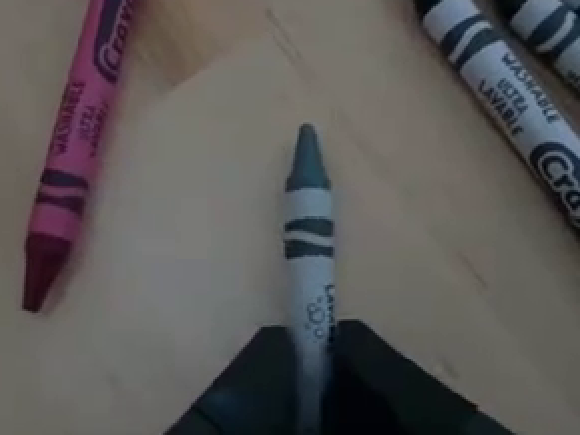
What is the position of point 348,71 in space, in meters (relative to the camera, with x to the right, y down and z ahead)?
(0.011, -0.027, 0.123)

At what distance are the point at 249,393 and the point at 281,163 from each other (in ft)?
0.170

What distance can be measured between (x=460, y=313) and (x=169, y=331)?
0.050 m

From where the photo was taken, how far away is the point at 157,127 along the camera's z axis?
0.401 ft

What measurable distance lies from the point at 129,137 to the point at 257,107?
25 mm

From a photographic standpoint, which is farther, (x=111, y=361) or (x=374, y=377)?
(x=111, y=361)

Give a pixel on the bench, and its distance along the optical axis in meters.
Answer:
[197,139], 0.121 meters

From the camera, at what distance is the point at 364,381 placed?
0.084 m

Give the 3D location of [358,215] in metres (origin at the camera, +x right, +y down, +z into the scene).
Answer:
(0.012, 0.000, 0.116)

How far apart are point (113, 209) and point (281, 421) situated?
5.7 cm

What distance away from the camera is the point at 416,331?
4.37 inches

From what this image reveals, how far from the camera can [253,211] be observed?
11.7cm

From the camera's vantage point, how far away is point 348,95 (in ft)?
0.401

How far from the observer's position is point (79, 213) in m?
0.114

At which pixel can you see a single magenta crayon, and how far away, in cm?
[91, 89], 11.8 cm

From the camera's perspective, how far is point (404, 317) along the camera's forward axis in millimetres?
112

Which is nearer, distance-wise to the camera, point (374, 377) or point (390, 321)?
point (374, 377)

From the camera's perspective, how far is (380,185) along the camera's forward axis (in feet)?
0.386
